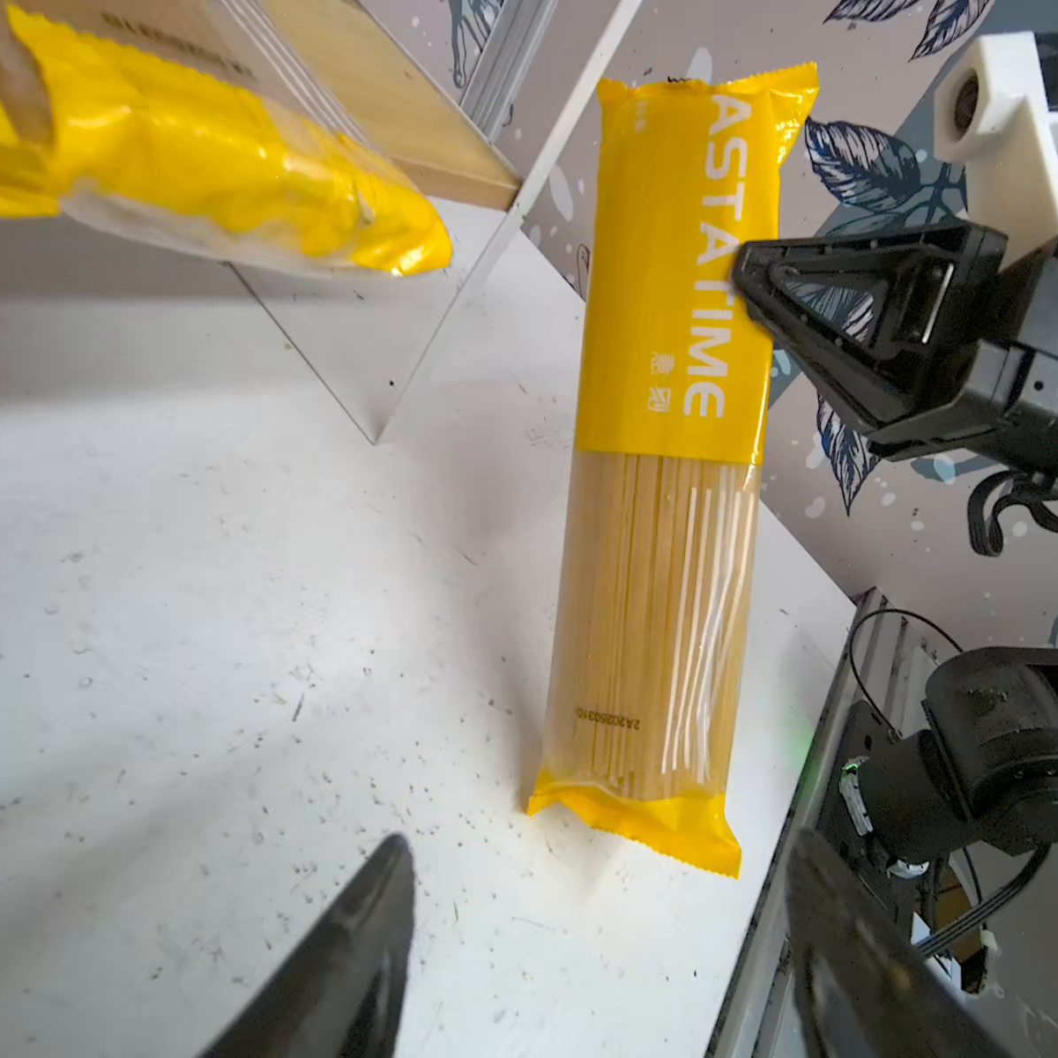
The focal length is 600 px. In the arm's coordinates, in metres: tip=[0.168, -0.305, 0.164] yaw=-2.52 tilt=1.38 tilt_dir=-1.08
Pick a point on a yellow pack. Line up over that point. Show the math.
Yellow pack: at (662, 512)
Going straight down, the gripper lands: below the picture
Gap right in the picture ≈ 0.049 m
Gap up in the picture ≈ 0.139 m
Picture right, in the arm's axes = (cos(yaw), sin(yaw)) = (cos(-2.52), sin(-2.52)) = (-0.813, -0.582)
Picture up, in the arm's axes = (-sin(yaw), cos(yaw)) = (0.582, -0.813)
Move = gap right · picture right + gap up · picture up = 0.049 · (-0.813, -0.582) + 0.139 · (0.582, -0.813) = (0.041, -0.142) m
New position = tip + move = (0.168, -0.305) + (0.041, -0.142) = (0.209, -0.447) m
Length of the move = √(0.041² + (-0.142)²) = 0.148 m
Lined up before the move (within 0.02 m)? 0.148 ≥ 0.02, so no
